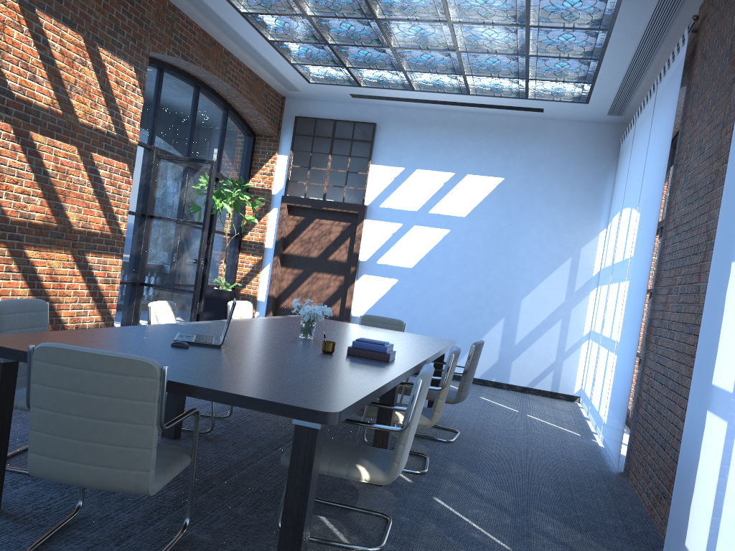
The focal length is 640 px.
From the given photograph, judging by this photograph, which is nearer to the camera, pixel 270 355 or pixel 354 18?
pixel 270 355

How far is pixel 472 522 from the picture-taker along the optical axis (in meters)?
3.77

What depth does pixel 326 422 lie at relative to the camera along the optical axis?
246 centimetres

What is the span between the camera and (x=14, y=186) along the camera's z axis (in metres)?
5.22

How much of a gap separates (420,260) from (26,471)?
6.90 m

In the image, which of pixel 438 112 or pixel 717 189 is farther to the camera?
pixel 438 112

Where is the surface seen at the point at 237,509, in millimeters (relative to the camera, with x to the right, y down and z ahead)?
(-702, 1132, 3445)

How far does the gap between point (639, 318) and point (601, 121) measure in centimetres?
454

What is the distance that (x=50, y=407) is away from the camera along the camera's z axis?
2476 mm

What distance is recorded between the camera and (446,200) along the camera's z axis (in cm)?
957

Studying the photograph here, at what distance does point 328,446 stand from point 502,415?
4.24 meters

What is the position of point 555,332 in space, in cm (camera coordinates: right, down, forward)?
(272, 46, 920)

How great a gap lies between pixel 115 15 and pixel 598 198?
6558 millimetres

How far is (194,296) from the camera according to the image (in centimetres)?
765

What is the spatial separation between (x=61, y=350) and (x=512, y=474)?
3573 mm

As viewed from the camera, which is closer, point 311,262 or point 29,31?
point 29,31

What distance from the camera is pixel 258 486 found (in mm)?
3856

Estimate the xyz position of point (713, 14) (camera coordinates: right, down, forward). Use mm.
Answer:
(2614, -2165, 4810)

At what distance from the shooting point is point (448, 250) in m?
9.56

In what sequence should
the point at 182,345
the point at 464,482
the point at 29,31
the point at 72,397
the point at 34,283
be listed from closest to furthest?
the point at 72,397
the point at 182,345
the point at 464,482
the point at 29,31
the point at 34,283

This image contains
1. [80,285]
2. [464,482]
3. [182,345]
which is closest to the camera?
[182,345]

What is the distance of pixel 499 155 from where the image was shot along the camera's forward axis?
30.8 ft

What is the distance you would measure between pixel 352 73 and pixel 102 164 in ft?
12.3
